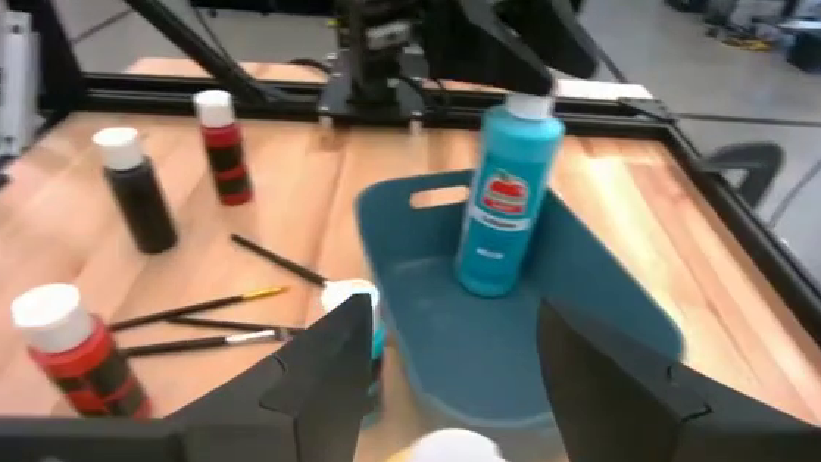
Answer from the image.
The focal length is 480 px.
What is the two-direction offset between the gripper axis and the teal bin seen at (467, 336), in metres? right: 0.02 and down: 0.11
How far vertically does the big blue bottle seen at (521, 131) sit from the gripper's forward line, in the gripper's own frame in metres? up: 0.03
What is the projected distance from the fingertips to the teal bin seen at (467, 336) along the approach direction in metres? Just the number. 0.21
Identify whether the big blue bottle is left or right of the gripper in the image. right
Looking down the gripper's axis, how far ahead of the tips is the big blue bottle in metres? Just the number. 0.20
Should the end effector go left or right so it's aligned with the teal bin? right
